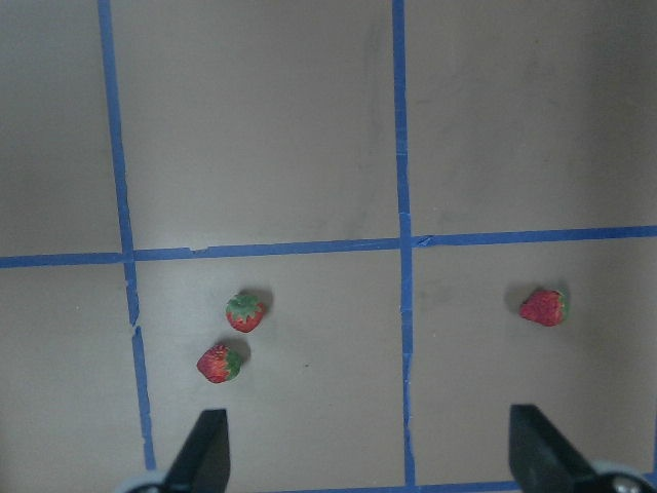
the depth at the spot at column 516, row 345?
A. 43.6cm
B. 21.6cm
A

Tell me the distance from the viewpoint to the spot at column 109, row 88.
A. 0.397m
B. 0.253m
A

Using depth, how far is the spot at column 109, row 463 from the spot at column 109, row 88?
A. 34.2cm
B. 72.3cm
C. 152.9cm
A

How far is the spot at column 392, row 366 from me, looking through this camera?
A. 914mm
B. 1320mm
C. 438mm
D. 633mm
C

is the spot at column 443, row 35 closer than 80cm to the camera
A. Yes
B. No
A

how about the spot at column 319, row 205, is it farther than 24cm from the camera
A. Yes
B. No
A

